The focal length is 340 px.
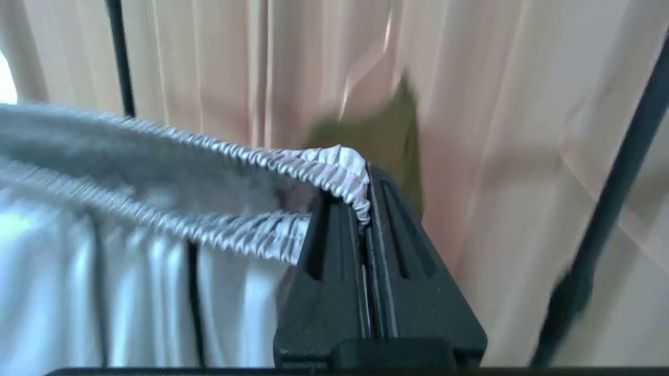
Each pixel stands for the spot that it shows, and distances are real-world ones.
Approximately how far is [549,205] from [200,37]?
734 millimetres

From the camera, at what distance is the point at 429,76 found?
560 millimetres

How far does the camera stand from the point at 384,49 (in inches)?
22.54

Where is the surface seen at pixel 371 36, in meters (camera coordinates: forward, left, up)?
(0.572, -0.063, 0.261)

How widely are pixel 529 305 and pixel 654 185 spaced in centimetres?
29.1

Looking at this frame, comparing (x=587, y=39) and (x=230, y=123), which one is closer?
(x=587, y=39)

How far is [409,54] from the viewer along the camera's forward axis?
1.834ft

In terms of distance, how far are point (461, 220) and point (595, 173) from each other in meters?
0.218

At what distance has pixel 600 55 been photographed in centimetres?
46.0

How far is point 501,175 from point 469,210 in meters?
0.084

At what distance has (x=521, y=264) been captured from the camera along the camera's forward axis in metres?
0.622

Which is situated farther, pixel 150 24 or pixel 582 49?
pixel 150 24

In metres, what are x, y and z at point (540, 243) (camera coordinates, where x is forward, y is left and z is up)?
(0.593, -0.363, -0.095)

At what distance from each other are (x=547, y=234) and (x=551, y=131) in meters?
0.183

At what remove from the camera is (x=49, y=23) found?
2.784 feet

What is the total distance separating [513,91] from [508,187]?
161 millimetres

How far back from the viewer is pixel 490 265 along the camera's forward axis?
64.7cm

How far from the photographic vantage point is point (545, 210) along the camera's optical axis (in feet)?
1.864

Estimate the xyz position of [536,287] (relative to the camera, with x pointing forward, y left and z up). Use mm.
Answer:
(624, -374, -182)

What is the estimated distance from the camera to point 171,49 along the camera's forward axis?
74.3cm

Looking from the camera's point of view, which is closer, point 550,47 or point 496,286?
point 550,47
